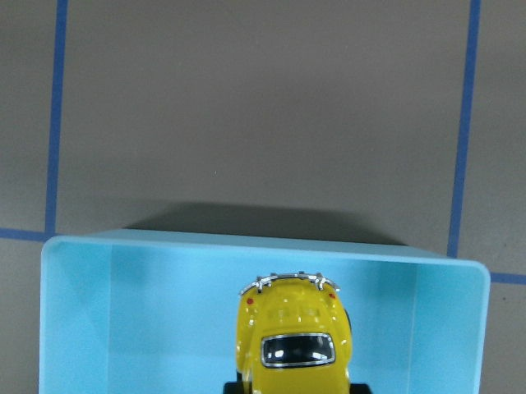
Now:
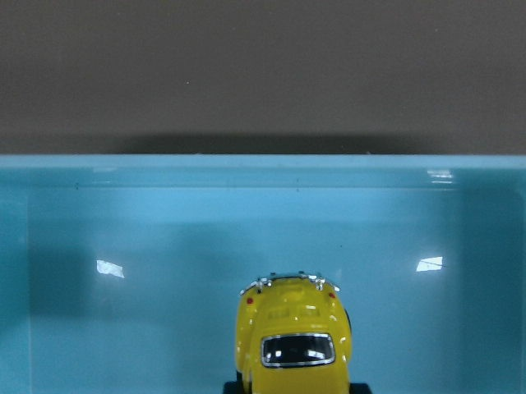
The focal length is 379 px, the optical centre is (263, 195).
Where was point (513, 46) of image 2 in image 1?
[430, 158]
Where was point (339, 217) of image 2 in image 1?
[311, 262]
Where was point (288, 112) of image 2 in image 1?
[283, 192]
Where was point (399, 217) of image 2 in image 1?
[349, 264]
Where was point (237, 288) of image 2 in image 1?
hidden
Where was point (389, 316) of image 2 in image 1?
hidden
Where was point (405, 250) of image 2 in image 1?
[352, 285]
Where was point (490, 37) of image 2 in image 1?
[415, 151]
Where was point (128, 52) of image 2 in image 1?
[181, 147]
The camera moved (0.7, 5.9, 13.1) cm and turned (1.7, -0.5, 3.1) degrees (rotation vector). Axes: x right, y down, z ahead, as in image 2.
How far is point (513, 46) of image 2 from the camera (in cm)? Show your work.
Match in image 1: (430, 158)
Lens distortion: small
Without the rotation = (430, 158) rotated by (-1.7, 0.5, -3.1) degrees = (432, 160)
Shift in y = 160 − 46 = 114 px
Pixels from centre = 160 − 195 = -35 px
Depth = (focal length × move down − pixels from centre × move ahead) / shift = (379 × 5.9 − (-35) × 13.1) / 114 = (2236.1 − (-458.5)) / 114 = 2694.6 / 114 = 23.6 cm
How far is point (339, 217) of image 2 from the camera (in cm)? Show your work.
Match in image 1: (311, 262)
Lens distortion: small
Without the rotation = (311, 262) rotated by (-1.7, 0.5, -3.1) degrees = (319, 271)
Shift in y = 271 − 217 = 54 px
Pixels from centre = 271 − 195 = 76 px
Depth = (focal length × move down − pixels from centre × move ahead) / shift = (379 × 5.9 − 76 × 13.1) / 54 = (2236.1 − 995.6) / 54 = 1240.5 / 54 = 23.0 cm
